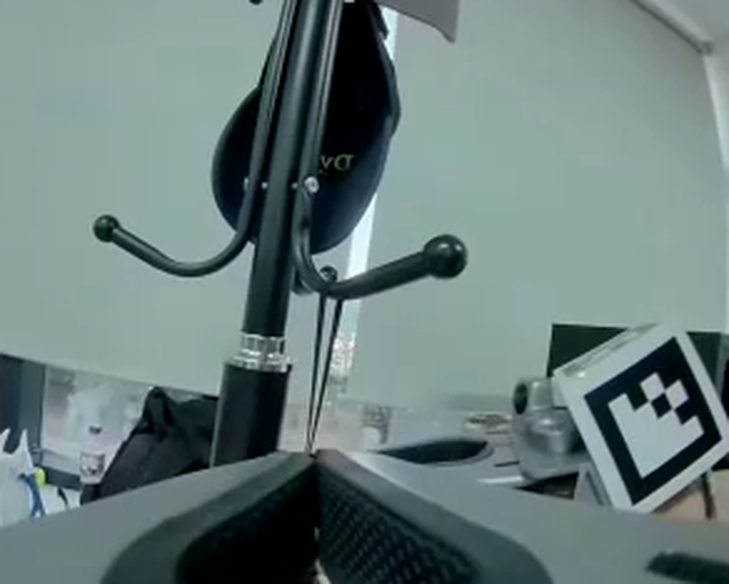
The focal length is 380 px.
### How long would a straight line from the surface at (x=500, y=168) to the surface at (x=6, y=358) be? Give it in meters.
Roughly 1.447 meters

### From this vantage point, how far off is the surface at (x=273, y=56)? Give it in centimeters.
Roughly 27.1 centimeters

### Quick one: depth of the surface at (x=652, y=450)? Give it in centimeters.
Roughly 12.8 centimeters

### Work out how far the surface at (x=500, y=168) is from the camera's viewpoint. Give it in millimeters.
Roughly 1064 millimeters

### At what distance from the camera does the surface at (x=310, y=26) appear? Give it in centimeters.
Roughly 26.4 centimeters

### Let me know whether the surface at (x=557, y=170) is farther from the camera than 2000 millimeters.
No

